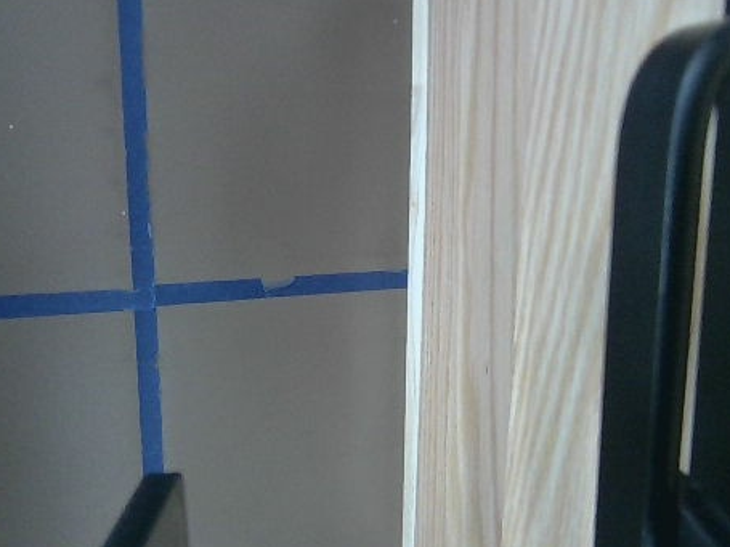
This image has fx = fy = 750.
**Question:** For the handle located at <682, 76>, what's the left/right correction for the gripper (millimeters)? Just the number. Count right as positive.
**Answer:** +41

**Question:** In this wrist-cam shot, should you move up or down to point straight at the handle located at <682, 76>?
**Answer:** up

